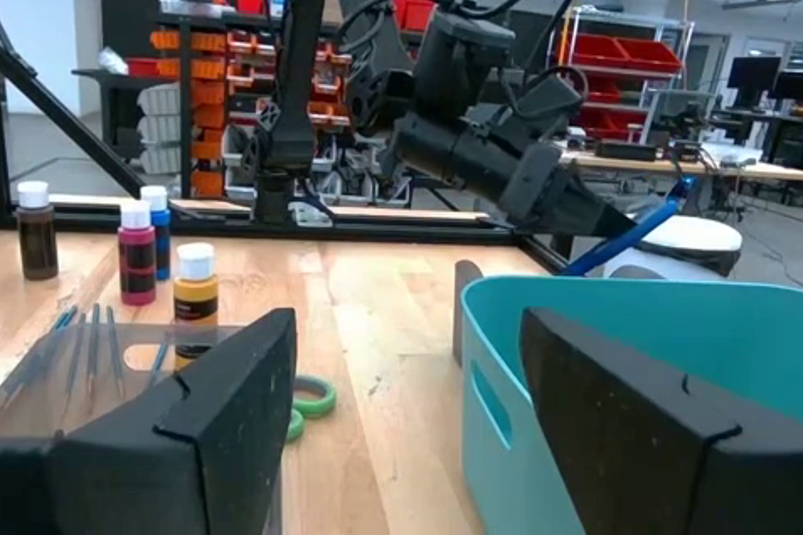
Determine if the yellow bottle at pixel (196, 285) is positioned left of the end effector.
[A] No
[B] Yes

B

In gripper-forward terms, how far away is the white cap at pixel (196, 251) from the tips?
[A] 17.4 cm
[B] 52.5 cm
[C] 30.3 cm
[D] 10.1 cm

C

Is the white cap at pixel (196, 251) located at the right of the gripper, in this picture?
[A] No
[B] Yes

A

